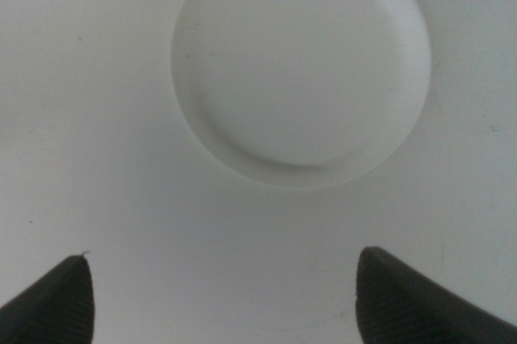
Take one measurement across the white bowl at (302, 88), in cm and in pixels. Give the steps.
Real span ~ 18.0 cm
Opposite edges: (176, 95), (426, 95)
Apparent span = 426 - 176 = 250 px
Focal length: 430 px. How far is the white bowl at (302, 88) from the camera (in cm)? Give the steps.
Depth = focal length * real span / apparent span = 430 * 18.0 / 250 = 31.0 cm
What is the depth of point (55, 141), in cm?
30.1
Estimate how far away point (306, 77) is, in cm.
31.3
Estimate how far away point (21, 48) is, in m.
0.30
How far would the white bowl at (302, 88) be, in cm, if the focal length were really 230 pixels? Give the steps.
Depth = focal length * real span / apparent span = 230 * 18.0 / 250 = 16.6 cm
